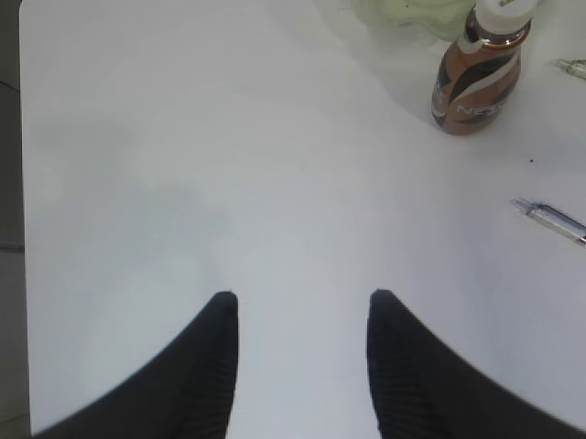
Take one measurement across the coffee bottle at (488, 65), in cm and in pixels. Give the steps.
Actual span ≈ 5.3 cm
Opposite edges: (444, 54), (519, 73)
Span in pixels = √((519 - 444)² + (73 - 54)²) = 77 px
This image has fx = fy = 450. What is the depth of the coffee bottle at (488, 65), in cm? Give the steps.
Depth = focal length · actual span / span in pixels = 450 · 5.3 / 77 = 31.0 cm
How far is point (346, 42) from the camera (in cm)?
44.7
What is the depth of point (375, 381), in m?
0.110
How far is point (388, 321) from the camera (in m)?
0.099
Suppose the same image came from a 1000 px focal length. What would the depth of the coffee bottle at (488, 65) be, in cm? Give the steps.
Depth = focal length · actual span / span in pixels = 1000 · 5.3 / 77 = 68.8 cm
